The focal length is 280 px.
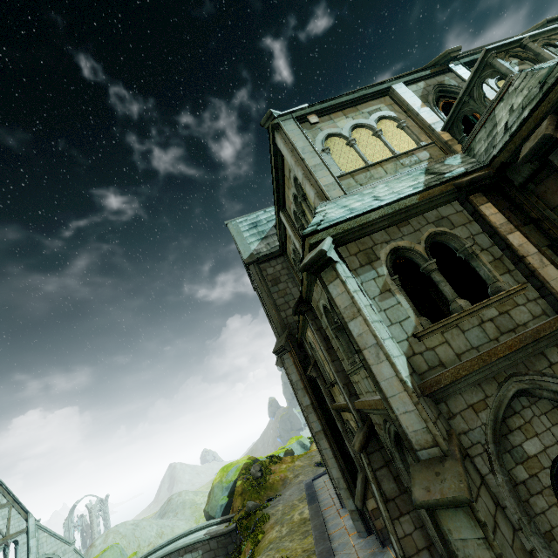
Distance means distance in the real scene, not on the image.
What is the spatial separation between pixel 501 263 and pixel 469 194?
1712 mm

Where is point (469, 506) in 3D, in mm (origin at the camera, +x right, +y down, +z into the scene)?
(2575, 3070, 3771)

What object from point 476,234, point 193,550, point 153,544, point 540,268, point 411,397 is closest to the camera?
point 411,397

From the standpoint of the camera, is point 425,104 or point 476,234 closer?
point 476,234

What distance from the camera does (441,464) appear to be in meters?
4.21

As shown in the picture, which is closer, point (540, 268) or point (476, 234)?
point (540, 268)

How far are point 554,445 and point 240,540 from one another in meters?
23.1

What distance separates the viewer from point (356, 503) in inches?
433

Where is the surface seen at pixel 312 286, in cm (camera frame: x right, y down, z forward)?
(97, 21, 802)

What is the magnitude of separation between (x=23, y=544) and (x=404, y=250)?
3800 cm

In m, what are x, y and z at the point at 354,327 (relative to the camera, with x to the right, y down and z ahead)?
(1.45, 0.93, 5.37)

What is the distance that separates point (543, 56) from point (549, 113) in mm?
3032

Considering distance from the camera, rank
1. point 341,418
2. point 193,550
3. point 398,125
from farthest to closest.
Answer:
point 193,550 → point 341,418 → point 398,125

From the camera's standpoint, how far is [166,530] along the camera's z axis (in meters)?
52.7

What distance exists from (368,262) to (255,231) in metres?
14.5

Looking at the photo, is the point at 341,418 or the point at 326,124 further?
the point at 341,418

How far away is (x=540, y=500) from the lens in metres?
4.49

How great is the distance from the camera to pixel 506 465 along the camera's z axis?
185 inches

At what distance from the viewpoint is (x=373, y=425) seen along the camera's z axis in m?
7.50

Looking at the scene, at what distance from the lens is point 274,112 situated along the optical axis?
9.48 m

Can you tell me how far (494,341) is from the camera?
5.28m

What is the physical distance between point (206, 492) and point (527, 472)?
78855 millimetres

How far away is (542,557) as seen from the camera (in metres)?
4.02
